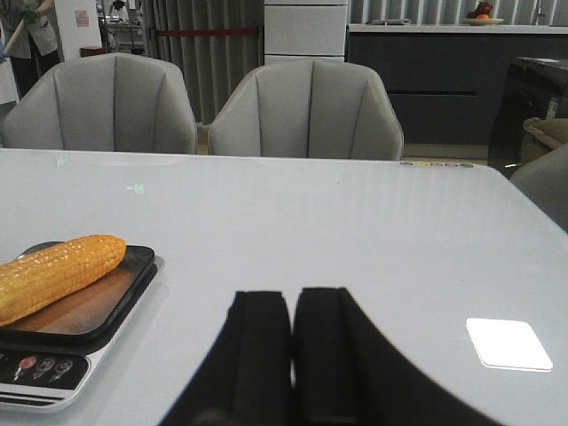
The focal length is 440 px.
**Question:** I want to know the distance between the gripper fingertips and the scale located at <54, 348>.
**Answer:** 0.299 m.

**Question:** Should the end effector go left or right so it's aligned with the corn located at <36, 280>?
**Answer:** Left.

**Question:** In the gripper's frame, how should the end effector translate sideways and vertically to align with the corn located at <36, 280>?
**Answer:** 0.202 m to the left and 0.112 m down.

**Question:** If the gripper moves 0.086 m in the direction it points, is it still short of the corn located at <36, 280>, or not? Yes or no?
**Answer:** Yes.

